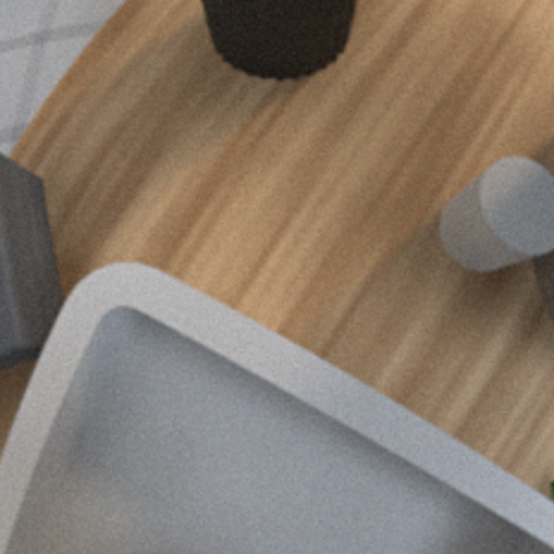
[request] What's the additional depth of the point at <287, 99> compared with the cap seen at <505, 216>? Roughly is fine. Tell me briefly.
[reply] Roughly 3 centimetres.
[request] Estimate the camera's range to the tray seen at <249, 516>. Roughly is fine. Tell me briefly.
[reply] Roughly 8 centimetres.
[request] distance camera the point at <101, 478>
Roughly is fine. Tell me briefly.
[reply] Approximately 9 centimetres.
[request] What's the distance from my viewpoint to the point at <271, 323>? Roughly is fine. Tell me briefly.
[reply] 9 centimetres or so.
[request] Is the point at <96, 478> more distant from the camera than 20 centimetres?
[reply] No
[request] What's the z-distance of the point at <385, 385> from the camera? Roughly is fine. Tell me briefly.
[reply] Around 9 centimetres.
